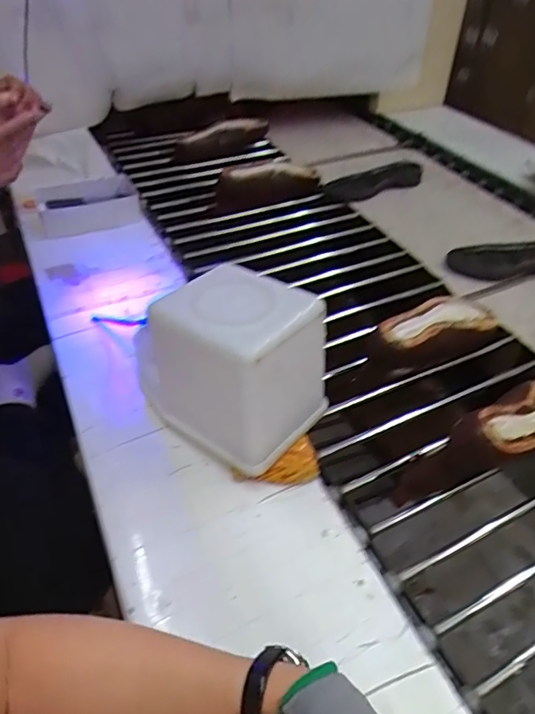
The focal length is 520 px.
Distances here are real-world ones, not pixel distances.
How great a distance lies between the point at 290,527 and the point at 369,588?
0.097m

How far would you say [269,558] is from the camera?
52.6 cm

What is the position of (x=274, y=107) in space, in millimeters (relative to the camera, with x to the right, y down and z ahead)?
(24, -846, 1780)

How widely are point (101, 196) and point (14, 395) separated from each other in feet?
1.544

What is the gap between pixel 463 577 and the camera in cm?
71.3

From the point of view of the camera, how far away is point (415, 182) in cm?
136.6

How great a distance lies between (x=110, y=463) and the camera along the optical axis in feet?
1.992

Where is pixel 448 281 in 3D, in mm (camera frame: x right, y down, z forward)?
(354, -148, 1024)

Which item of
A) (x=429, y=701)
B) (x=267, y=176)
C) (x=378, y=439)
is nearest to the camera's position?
(x=429, y=701)

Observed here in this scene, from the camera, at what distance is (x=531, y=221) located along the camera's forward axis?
118.9 cm

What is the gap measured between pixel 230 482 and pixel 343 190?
98.1 cm

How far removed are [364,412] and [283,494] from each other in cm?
20.5

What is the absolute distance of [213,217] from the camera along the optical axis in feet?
3.988

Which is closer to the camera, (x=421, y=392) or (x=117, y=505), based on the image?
(x=117, y=505)

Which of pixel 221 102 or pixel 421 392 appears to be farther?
pixel 221 102

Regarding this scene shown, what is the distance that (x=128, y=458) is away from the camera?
0.613 m

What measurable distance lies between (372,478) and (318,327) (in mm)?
220

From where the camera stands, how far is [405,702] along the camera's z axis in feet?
1.435

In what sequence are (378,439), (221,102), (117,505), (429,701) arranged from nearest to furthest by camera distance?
(429,701), (117,505), (378,439), (221,102)

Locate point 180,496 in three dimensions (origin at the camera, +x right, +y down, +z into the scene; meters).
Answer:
(-0.095, 0.154, 0.577)

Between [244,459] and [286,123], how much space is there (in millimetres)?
1451

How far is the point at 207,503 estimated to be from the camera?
0.570 meters

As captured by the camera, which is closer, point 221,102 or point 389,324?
point 389,324
